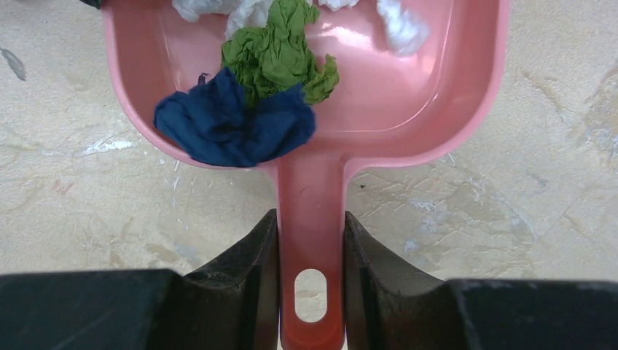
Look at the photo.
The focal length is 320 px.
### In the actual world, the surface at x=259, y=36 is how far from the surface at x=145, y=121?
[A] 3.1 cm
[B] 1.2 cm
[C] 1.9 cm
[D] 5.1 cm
[D]

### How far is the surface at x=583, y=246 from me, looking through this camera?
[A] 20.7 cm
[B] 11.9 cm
[A]

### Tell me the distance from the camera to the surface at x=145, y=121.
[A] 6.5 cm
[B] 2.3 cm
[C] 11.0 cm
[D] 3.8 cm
[C]

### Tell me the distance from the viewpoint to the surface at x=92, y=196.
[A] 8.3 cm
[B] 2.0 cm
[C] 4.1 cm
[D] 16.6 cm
[D]

